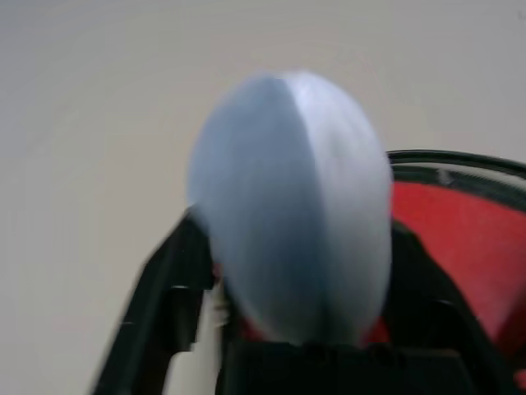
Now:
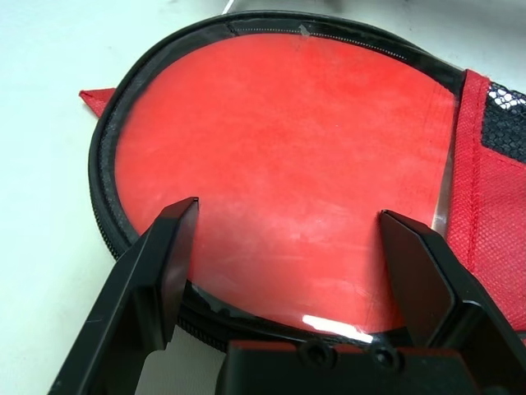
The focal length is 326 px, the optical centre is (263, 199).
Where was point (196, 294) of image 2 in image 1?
moved
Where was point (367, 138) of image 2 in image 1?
out of view
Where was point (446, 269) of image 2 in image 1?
on the gripper
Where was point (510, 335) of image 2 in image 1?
on the gripper
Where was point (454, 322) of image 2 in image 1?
on the gripper
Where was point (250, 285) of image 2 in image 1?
out of view
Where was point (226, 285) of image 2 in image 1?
out of view
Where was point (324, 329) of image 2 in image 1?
out of view
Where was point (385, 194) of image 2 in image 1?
out of view
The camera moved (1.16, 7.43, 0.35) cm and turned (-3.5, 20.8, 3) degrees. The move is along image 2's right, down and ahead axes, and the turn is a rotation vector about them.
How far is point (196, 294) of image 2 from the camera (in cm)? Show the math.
In image 1: it moved, so can't triangulate
Estimated depth ~ 11.2 cm
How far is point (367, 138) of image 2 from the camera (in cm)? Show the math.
In image 1: out of view, so can't triangulate
Estimated depth ~ 14.6 cm
